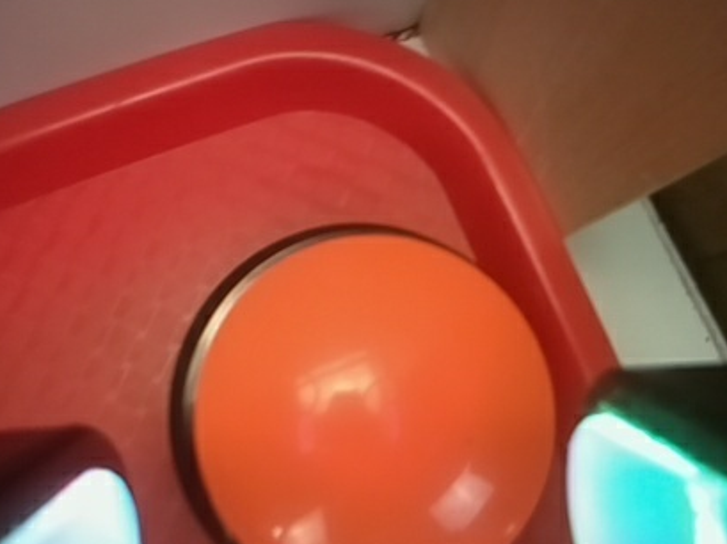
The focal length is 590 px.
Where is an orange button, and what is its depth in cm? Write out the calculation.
Pixel: (375, 416)
Endpoints: (192, 419), (551, 419)
Apparent span = 551 − 192 = 359 px
True span ≈ 7.1 cm
Depth = focal length × true span / apparent span = 590 × 7.1 / 359 = 11.7 cm
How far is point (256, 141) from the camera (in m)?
0.16
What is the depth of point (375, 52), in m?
0.16
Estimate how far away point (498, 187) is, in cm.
14.9
